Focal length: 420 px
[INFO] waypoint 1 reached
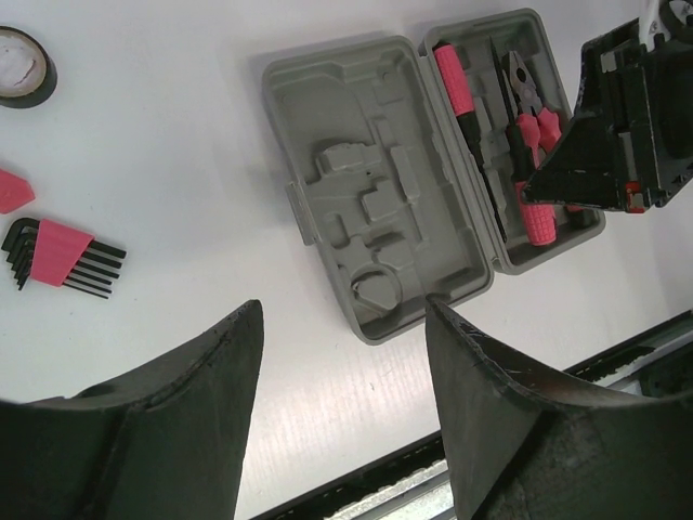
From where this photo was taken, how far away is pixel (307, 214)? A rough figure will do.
Approx. 0.27 m.
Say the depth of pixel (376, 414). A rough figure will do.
Approx. 0.31 m.
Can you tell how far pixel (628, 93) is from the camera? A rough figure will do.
Approx. 0.22 m.
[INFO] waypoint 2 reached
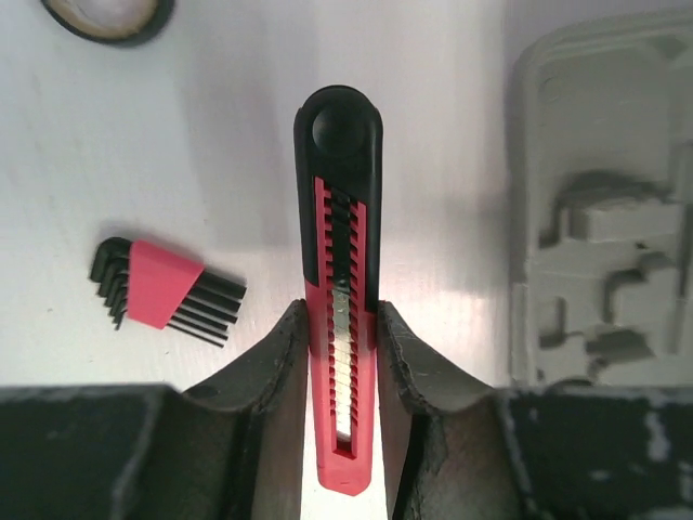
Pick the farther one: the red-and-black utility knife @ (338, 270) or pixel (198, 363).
Pixel (198, 363).
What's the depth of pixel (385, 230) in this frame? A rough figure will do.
Approx. 0.18 m.
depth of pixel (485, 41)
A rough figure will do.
Approx. 0.16 m.
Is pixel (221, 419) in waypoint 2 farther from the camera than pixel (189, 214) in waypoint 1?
Nope.
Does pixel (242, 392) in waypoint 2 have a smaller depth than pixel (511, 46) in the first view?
Yep.
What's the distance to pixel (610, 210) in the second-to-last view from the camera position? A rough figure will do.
Approx. 0.27 m.
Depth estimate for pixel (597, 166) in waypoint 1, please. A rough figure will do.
Approx. 0.26 m.
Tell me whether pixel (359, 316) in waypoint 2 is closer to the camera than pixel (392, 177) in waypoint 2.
Yep.
